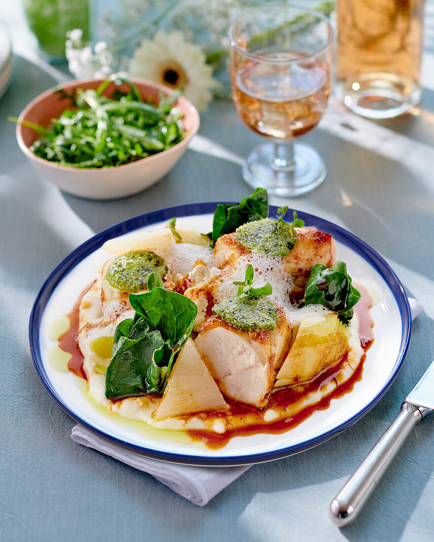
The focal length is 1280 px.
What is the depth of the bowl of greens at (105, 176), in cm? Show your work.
Endpoints: (16, 133), (198, 128)
Actual size ≈ 14.3 cm
Apparent size = sqrt((198 - 16)^2 + (133 - 128)^2) = 182 px
Depth = focal length * actual size / apparent size = 1280 * 14.3 / 182 = 100.6 cm
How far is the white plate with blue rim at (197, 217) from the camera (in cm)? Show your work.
Endpoints: (28, 334), (410, 334)
Actual size ≈ 25.6 cm
Apparent size = 410 - 28 = 382 px
Depth = focal length * actual size / apparent size = 1280 * 25.6 / 382 = 85.8 cm
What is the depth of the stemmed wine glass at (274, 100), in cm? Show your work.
Endpoints: (281, 4), (281, 196)
Actual size ≈ 14.8 cm
Apparent size = 196 - 4 = 192 px
Depth = focal length * actual size / apparent size = 1280 * 14.8 / 192 = 98.7 cm
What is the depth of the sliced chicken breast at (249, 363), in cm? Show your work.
Endpoints: (282, 307), (226, 397)
Actual size ≈ 7.0 cm
Apparent size = sqrt((282 - 226)^2 + (397 - 307)^2) = 106 px
Depth = focal length * actual size / apparent size = 1280 * 7.0 / 106 = 84.5 cm
